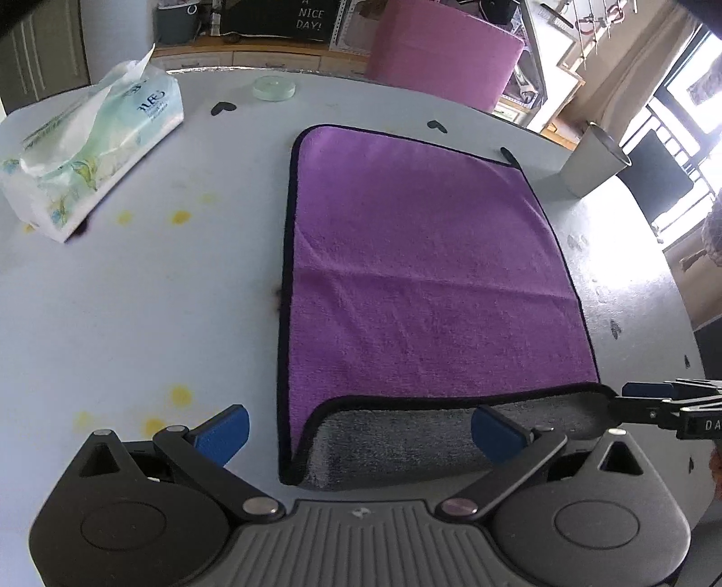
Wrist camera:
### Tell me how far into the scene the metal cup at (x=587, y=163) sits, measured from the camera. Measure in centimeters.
36 centimeters.

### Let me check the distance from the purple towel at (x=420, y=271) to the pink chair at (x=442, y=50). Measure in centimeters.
166 centimeters.

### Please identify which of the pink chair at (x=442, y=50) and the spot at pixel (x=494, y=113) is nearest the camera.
The pink chair at (x=442, y=50).

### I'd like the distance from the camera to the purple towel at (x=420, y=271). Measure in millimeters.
258 millimeters.

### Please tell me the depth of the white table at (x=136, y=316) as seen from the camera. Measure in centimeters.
19 centimeters.

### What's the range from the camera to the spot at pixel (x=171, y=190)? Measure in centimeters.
23 centimeters.

